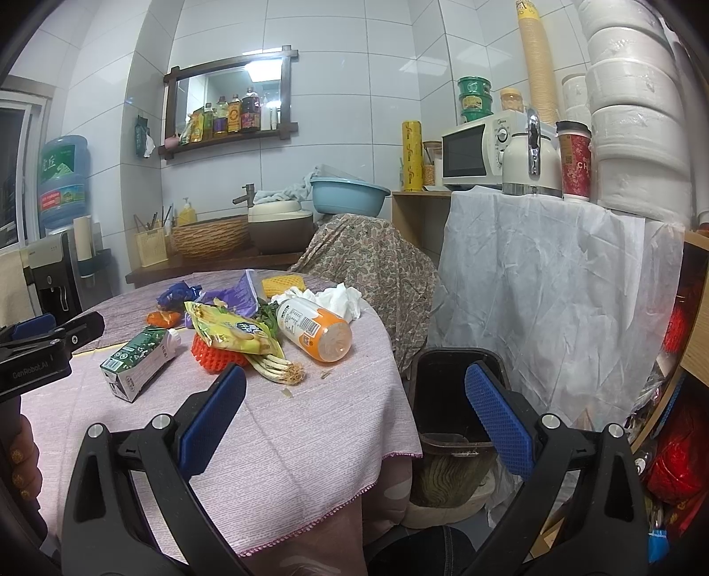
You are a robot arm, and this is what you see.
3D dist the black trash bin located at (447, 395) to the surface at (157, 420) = 69.5 cm.
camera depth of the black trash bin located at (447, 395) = 64.0 cm.
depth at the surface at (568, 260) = 39.7 cm.
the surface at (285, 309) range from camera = 36.4 cm.
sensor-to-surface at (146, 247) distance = 94.5 cm.
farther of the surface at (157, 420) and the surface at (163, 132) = The surface at (163, 132).
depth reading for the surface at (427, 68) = 110.3 cm.
